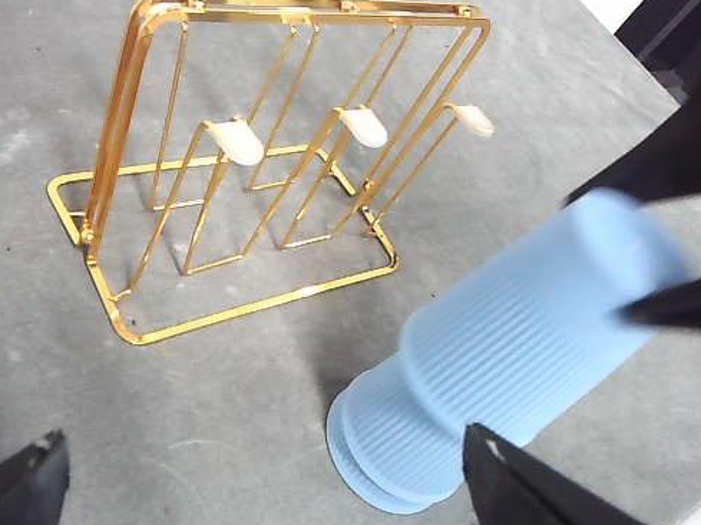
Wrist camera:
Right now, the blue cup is 17 cm from the gripper tips.
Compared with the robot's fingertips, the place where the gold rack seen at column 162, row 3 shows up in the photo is higher.
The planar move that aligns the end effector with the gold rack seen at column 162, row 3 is 5 cm to the left and 9 cm up.
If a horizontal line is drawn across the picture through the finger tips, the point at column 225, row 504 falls below it.
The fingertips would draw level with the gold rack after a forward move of 20 cm.
